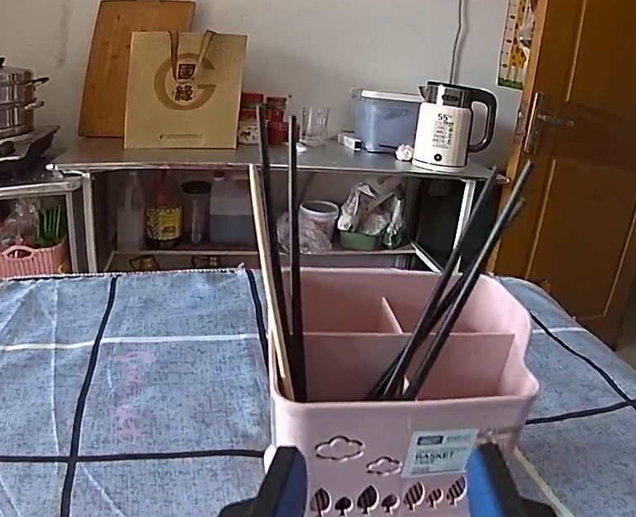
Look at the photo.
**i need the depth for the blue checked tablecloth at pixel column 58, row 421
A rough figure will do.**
345 mm.

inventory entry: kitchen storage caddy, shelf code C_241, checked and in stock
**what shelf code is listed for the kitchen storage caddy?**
the shelf code listed is C_241.

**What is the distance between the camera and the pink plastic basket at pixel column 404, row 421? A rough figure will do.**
243 mm.

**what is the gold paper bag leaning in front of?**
a wooden board

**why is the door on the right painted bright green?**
it isn't green, the door on the right is brown.

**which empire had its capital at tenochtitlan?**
the aztec empire

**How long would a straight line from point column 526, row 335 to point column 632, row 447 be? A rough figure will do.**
203 mm.

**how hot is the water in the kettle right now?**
i can't tell the water's temperature from a photo.

